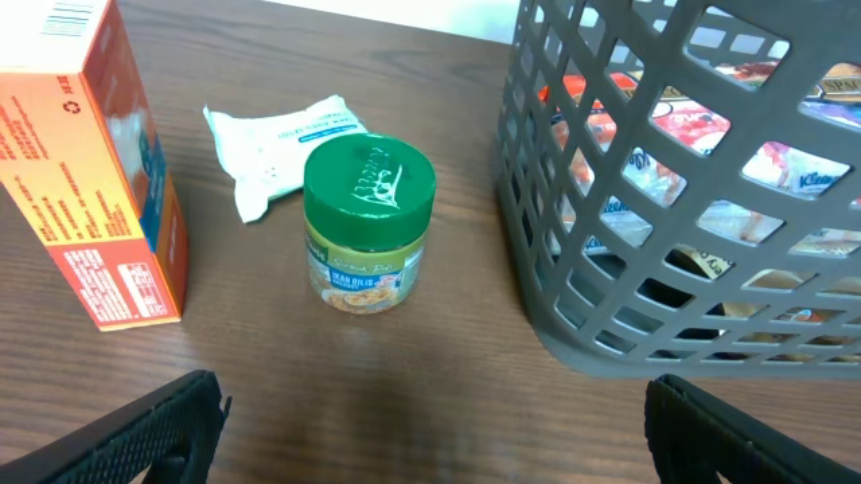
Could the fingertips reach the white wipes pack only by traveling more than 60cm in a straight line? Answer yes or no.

no

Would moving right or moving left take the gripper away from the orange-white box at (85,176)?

right

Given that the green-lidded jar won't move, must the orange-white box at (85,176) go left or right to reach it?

right

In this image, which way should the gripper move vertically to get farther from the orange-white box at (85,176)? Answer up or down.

down

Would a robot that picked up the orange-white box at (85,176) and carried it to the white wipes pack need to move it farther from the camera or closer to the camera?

farther

